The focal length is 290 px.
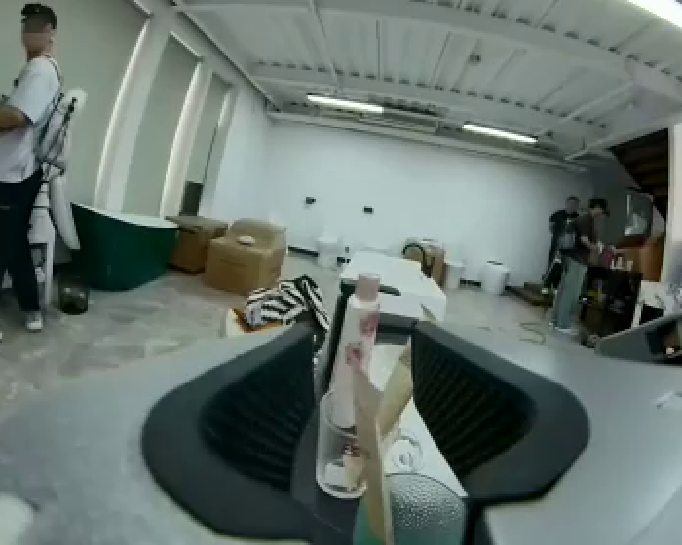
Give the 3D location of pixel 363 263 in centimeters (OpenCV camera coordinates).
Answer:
(20.4, -7.6, 273.8)

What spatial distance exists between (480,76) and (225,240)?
11.829ft

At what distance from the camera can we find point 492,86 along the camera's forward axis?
9.844 feet

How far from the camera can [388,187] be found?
4917 mm

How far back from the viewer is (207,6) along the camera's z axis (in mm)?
2008

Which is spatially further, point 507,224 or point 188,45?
point 507,224

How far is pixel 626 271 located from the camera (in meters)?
2.890

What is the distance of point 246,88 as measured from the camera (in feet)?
13.382

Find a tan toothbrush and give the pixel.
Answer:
(375, 468)

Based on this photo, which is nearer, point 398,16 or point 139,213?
point 398,16

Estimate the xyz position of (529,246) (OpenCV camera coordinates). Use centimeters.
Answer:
(342.0, -31.9, 483.4)

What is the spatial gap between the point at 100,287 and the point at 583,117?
615.8cm

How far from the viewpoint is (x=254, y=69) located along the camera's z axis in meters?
3.691

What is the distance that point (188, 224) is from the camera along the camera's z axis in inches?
119.59

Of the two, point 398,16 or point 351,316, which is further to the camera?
point 398,16

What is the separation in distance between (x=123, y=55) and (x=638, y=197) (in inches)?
269.84

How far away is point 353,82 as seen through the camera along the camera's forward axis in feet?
11.785

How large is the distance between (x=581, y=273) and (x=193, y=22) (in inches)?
223.92
